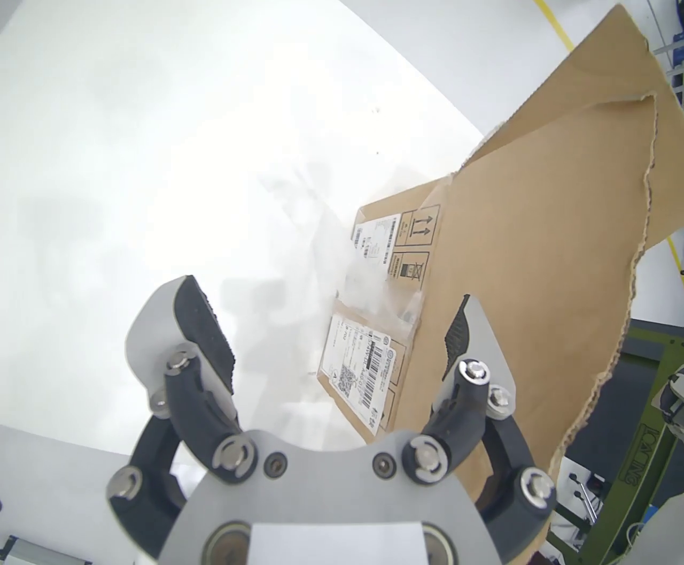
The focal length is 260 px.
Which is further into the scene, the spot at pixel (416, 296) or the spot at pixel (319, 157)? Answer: spot at pixel (319, 157)
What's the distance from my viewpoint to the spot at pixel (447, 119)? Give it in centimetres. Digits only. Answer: 37.6
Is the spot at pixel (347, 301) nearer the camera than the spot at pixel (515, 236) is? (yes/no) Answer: No
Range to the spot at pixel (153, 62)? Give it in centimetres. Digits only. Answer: 23.4
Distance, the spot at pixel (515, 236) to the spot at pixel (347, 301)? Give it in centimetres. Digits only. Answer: 18.5
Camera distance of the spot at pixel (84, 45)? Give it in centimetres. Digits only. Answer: 20.8
